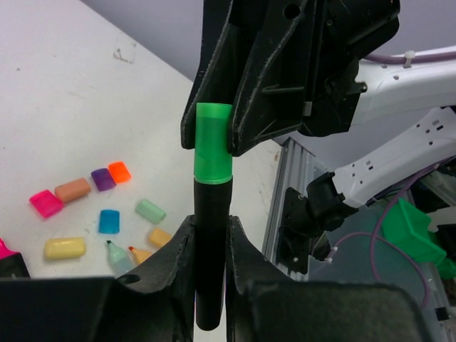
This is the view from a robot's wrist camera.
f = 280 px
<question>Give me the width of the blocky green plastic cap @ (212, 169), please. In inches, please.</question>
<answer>About 0.5 in.</answer>
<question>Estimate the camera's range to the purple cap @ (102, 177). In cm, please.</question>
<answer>Around 40.4 cm.</answer>
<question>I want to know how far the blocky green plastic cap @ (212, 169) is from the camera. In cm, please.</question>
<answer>Its depth is about 11.4 cm.</answer>
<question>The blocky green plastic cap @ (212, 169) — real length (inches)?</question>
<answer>Roughly 1.3 in at its longest.</answer>
